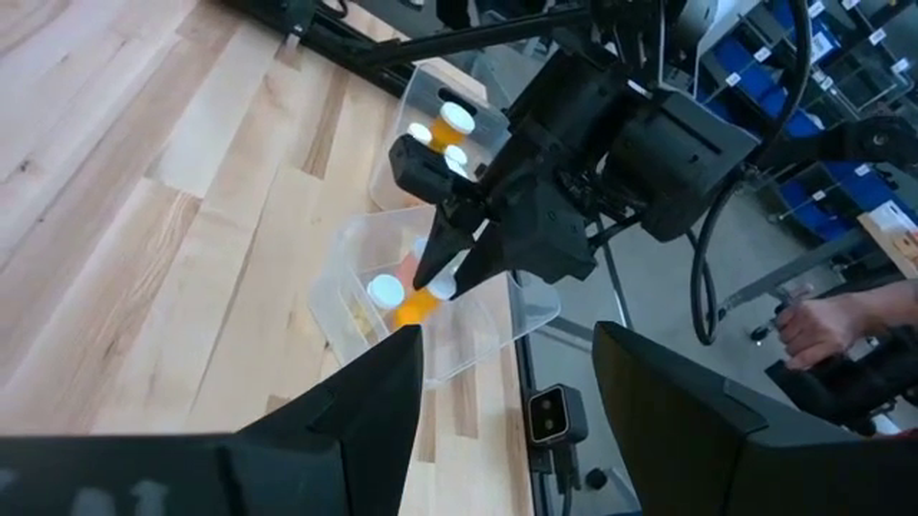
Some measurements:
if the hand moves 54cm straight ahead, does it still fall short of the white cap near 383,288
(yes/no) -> No.
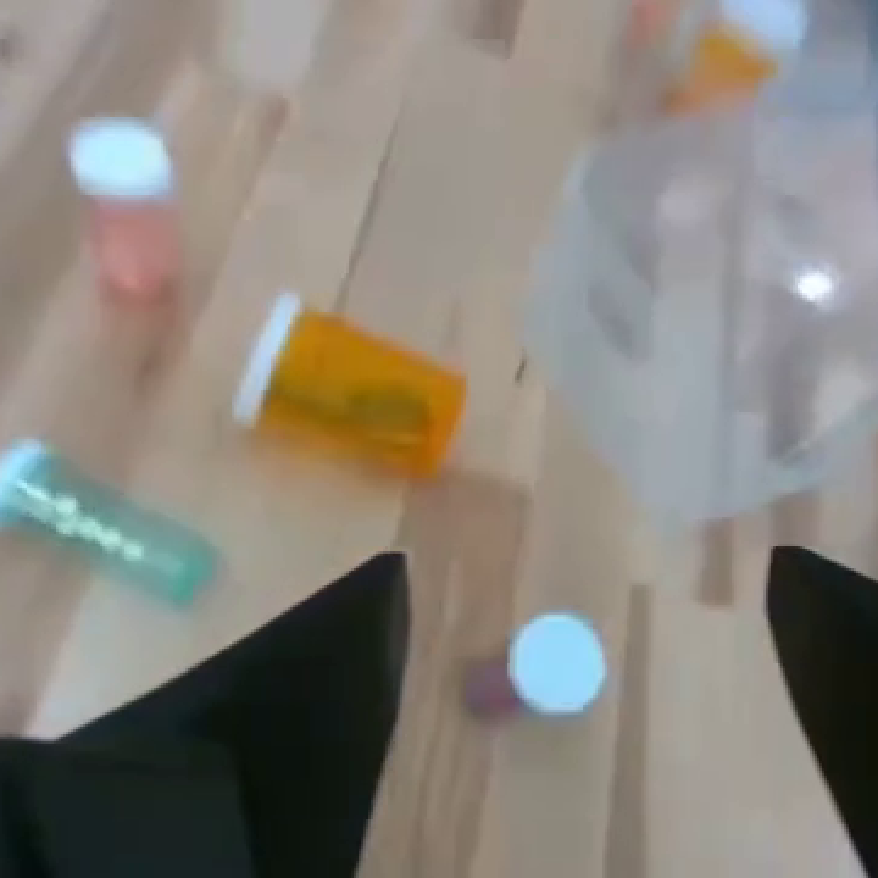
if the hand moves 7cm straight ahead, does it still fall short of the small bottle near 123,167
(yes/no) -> Yes.
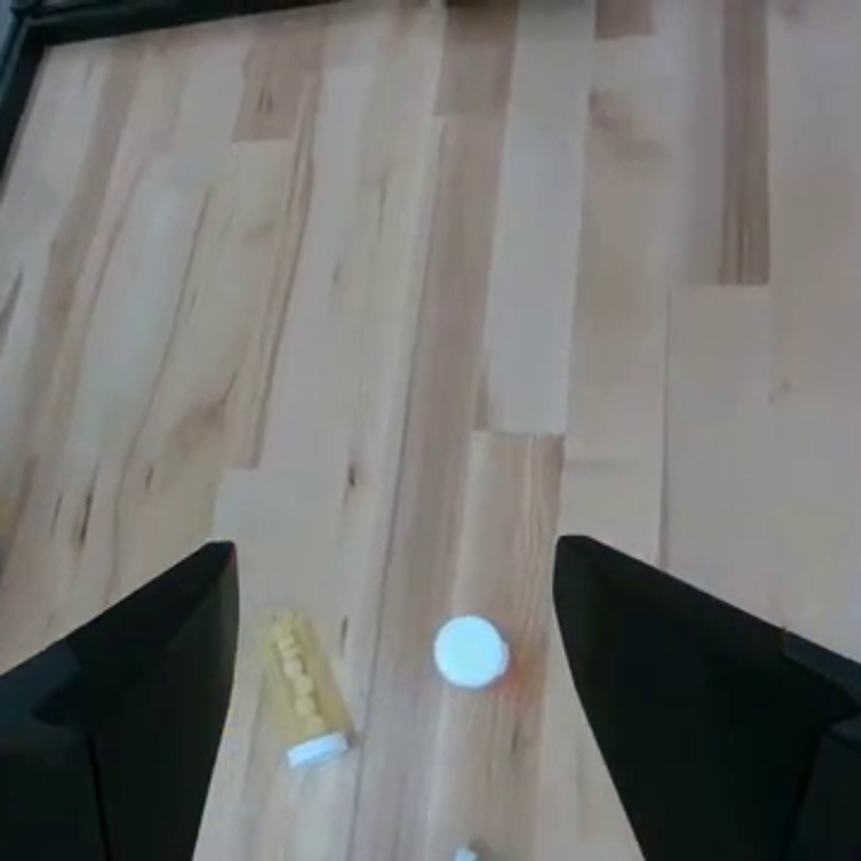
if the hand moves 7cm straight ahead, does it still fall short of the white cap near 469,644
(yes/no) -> Yes.
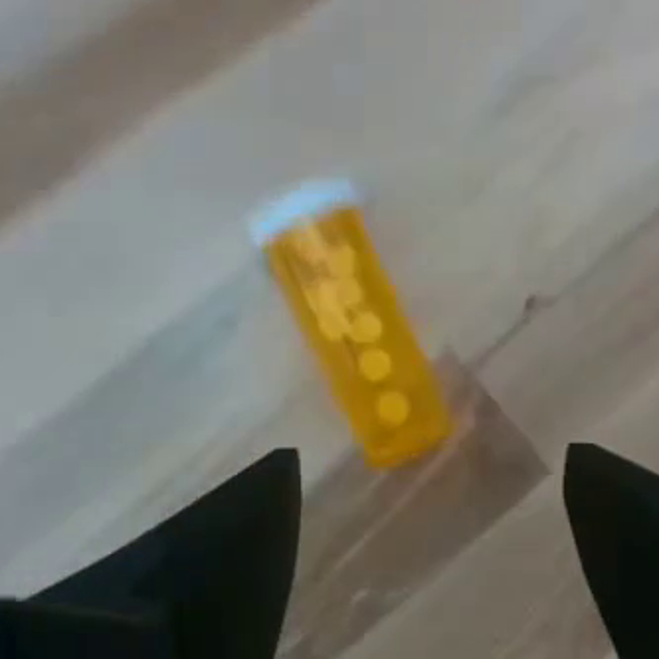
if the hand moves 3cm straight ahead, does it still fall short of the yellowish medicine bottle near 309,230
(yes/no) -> Yes.
